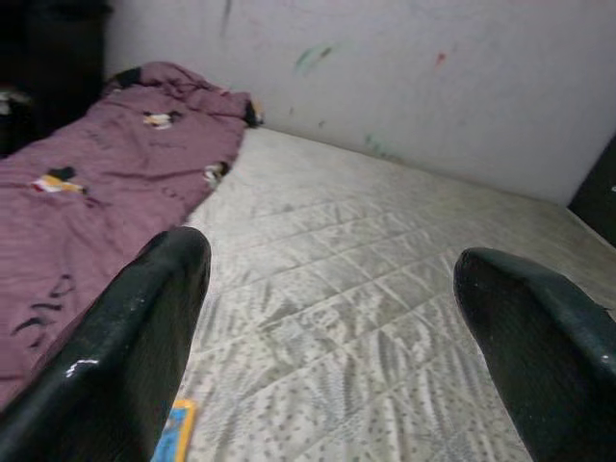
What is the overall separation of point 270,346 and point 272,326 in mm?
41

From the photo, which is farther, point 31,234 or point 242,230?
point 242,230

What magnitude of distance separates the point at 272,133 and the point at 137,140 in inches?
20.21

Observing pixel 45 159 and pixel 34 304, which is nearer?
pixel 34 304

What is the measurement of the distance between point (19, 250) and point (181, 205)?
0.285 metres

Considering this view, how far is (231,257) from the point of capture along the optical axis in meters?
0.732

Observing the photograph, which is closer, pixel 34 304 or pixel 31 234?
pixel 34 304

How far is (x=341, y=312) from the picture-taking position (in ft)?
2.216

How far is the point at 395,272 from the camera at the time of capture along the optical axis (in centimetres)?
82.5

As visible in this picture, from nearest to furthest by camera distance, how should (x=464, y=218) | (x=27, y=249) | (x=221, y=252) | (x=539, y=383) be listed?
1. (x=539, y=383)
2. (x=27, y=249)
3. (x=221, y=252)
4. (x=464, y=218)

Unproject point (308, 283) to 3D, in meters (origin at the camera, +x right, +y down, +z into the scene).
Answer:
(-0.003, 0.099, 0.721)

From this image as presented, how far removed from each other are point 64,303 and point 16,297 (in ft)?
0.197

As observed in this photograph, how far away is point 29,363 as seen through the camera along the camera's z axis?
43.5 centimetres

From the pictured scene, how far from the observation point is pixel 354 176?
1.232m

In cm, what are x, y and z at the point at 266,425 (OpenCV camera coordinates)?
(-5.3, 23.6, 46.9)

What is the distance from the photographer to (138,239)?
660 mm

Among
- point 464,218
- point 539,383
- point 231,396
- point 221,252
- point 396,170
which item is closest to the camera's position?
point 539,383

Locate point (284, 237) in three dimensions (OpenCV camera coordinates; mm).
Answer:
(-55, 16, 834)

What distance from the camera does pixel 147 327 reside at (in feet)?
0.211

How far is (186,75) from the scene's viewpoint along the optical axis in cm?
131.1

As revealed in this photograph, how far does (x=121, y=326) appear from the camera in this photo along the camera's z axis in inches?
2.39

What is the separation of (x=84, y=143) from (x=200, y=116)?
38.5 centimetres

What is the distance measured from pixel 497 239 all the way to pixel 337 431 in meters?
0.838
